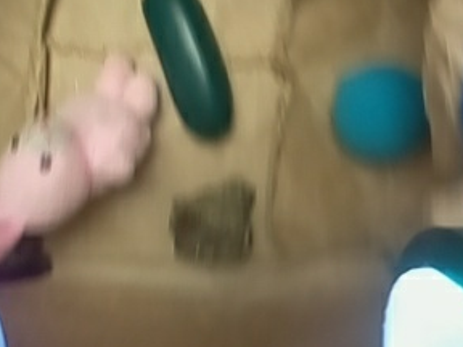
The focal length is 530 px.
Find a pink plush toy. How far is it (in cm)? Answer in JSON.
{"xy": [81, 151], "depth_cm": 20.3}
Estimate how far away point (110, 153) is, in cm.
20.6
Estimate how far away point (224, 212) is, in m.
0.217
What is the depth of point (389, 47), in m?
0.244
